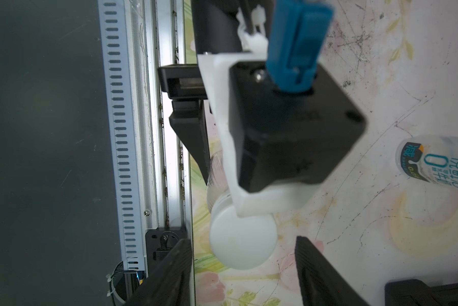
How far should the end effector advance along its axis to be level with the bottle at x=443, y=164? (in centimeters) A rough figure will do. -> Projected onto the approach axis, the distance from the fingertips to the bottle at x=443, y=164 comes to 14 cm.
Q: lateral offset of the bottle at x=443, y=164 from the end effector's fingertips. (in centimeters) A rough figure will do. -> Taken left-right from the claw, the bottle at x=443, y=164 is located 27 cm right.
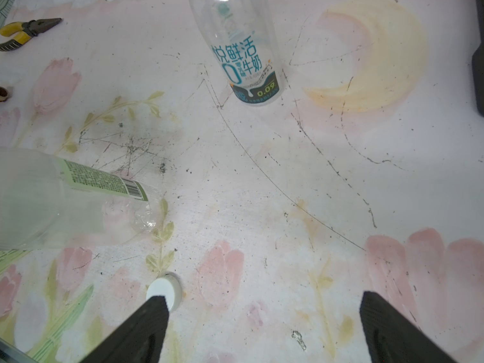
How far should the end effector advance along its axis to be level with the white bottle cap? (in centimeters) A rough figure will do. -> Projected onto the approach axis, the distance from the fingertips to the white bottle cap comes to 11 cm.
Q: lateral offset of the white bottle cap from the end effector's fingertips. (in centimeters) A rough figure will do. -> Taken left-right from the claw, the white bottle cap is located 11 cm left.
